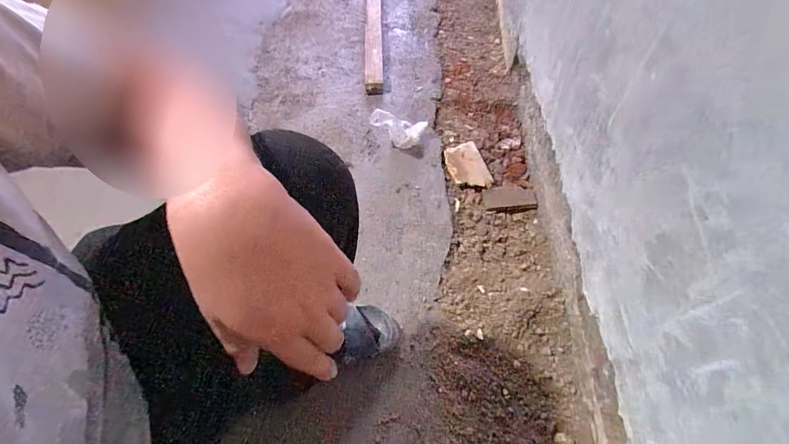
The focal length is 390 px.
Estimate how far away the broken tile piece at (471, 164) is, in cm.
107.5
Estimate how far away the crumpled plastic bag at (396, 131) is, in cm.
106.0
